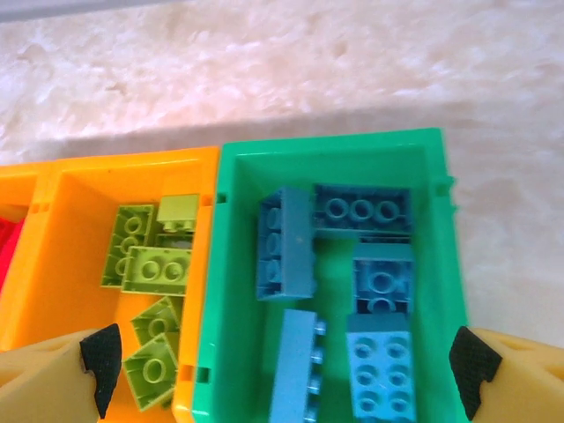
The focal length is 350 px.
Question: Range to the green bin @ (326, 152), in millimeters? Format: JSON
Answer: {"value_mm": 184}

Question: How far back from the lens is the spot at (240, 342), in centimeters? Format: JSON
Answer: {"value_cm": 19.0}

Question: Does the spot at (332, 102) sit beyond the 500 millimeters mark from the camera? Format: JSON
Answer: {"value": false}

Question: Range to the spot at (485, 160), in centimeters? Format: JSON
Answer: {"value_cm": 24.1}

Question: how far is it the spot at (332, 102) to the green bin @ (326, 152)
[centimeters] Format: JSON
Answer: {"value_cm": 12.0}

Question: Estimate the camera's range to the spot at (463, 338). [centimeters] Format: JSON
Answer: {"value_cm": 8.8}

